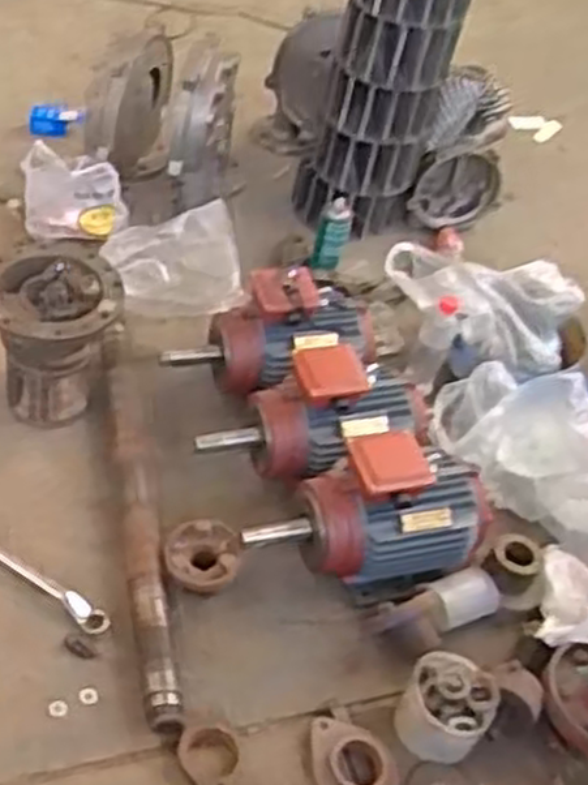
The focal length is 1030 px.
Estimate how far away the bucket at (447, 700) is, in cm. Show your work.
Endpoints: (467, 658), (422, 761)
True size ~ 15.8 cm
Size in the image = sqrt((467 - 422)**2 + (761 - 658)**2) = 112 px
Distance = focal length * true size / size in the image = 1030 * 15.8 / 112 = 145.3 cm
